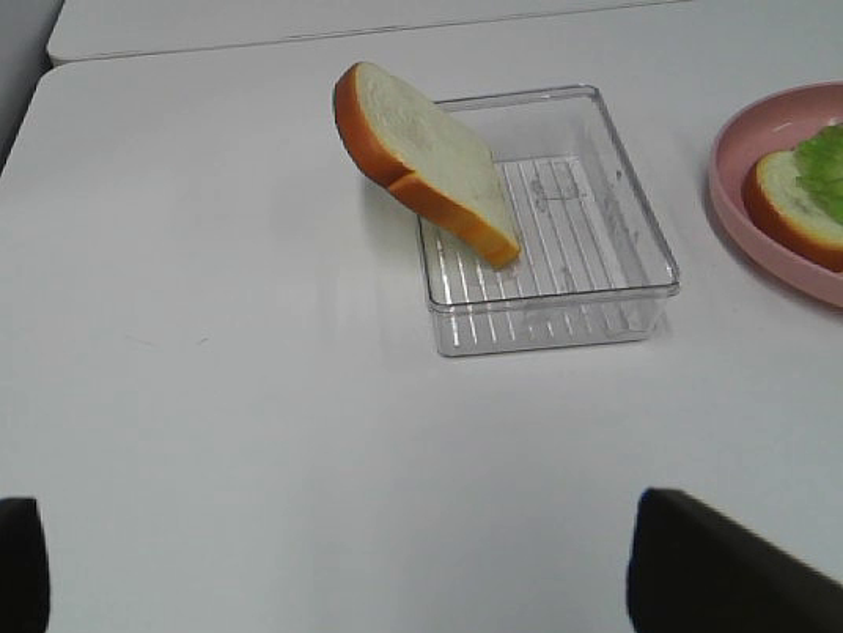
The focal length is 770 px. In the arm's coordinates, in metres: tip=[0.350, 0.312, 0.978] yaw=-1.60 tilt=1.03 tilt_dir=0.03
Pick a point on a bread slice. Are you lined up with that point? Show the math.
Bread slice: at (782, 208)
Going straight down, the gripper lands: below the picture
Offset right in the picture ≈ 0.247 m
Offset up in the picture ≈ 0.297 m
Picture right, in the arm's axes = (cos(yaw), sin(yaw)) = (cos(-1.60), sin(-1.60)) = (-0.029, -1.000)
Picture up, in the arm's axes = (-sin(yaw), cos(yaw)) = (1.000, -0.029)
Move = offset right × picture right + offset up × picture up = 0.247 × (-0.029, -1.000) + 0.297 × (1.000, -0.029) = (0.290, -0.256) m
Goal = tip + move = (0.350, 0.312) + (0.290, -0.256) = (0.640, 0.056) m
Length of the move = √(0.290² + (-0.256)²) = 0.387 m
Lined up (within 0.02 m)? 0.387 ≥ 0.02, so no
